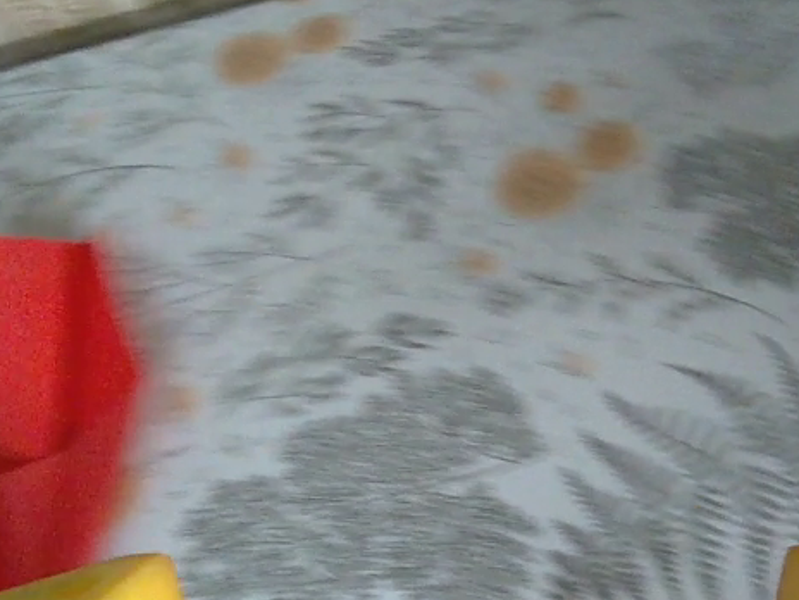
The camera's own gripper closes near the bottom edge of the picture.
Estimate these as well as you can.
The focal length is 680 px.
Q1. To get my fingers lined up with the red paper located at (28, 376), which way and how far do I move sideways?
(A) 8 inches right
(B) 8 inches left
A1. (B) 8 inches left

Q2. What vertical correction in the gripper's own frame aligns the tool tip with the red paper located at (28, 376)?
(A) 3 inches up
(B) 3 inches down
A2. (B) 3 inches down

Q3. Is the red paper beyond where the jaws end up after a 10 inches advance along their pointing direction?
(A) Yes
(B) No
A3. (B) No

